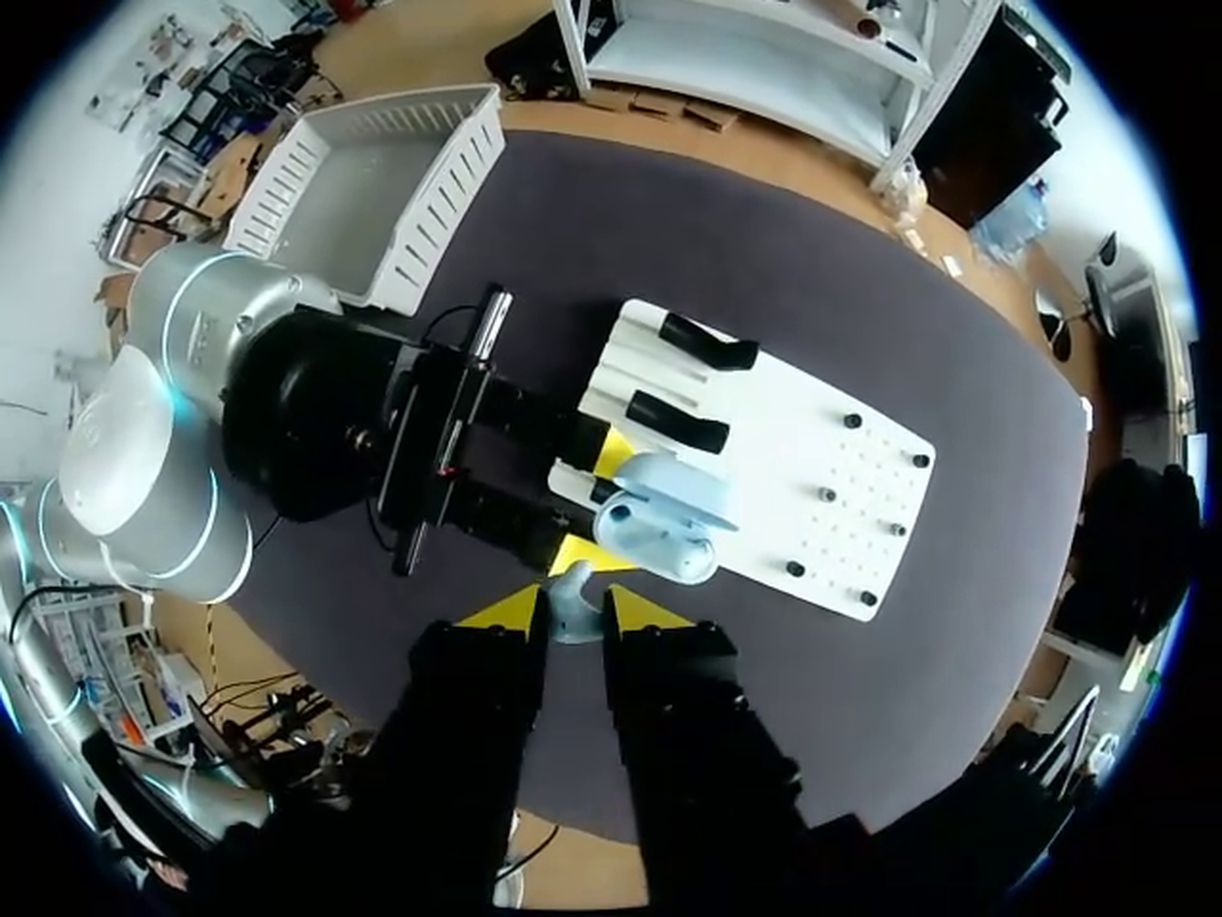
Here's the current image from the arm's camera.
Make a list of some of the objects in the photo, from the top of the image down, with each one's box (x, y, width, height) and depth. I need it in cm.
1. white plastic basket: [225, 84, 279, 231], 35.6 cm
2. white pegboard: [550, 300, 386, 321], 25.9 cm

